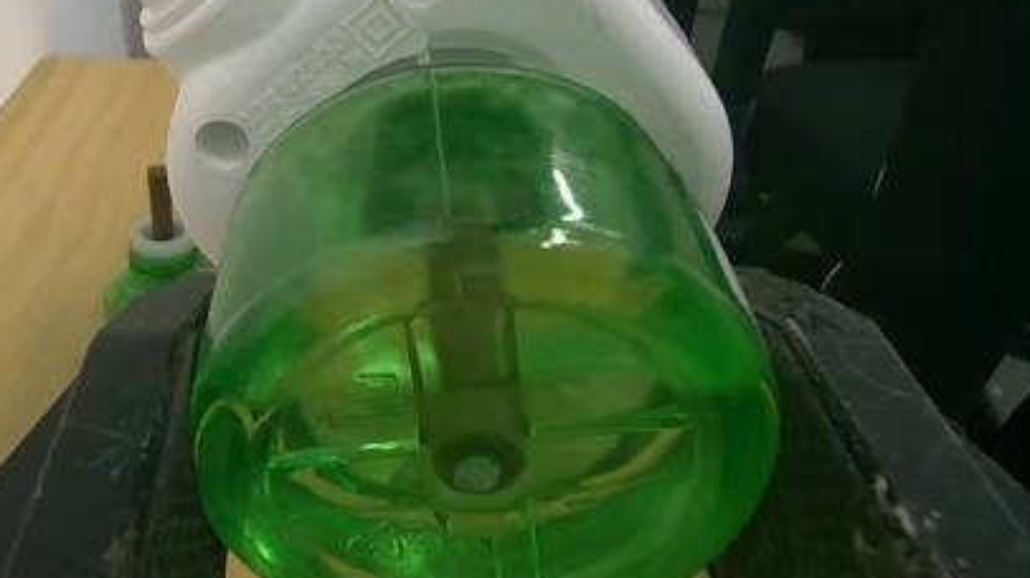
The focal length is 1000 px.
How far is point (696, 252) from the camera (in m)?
0.070
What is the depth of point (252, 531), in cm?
7.2
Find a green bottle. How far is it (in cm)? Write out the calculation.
Pixel: (488, 414)
Edges: (209, 321), (771, 391)
Size in pixels = √((771 - 209)² + (391 - 321)²) = 566 px
Actual size ≈ 3.9 cm
Depth = focal length × actual size / size in pixels = 1000 × 3.9 / 566 = 6.9 cm
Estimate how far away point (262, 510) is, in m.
0.071
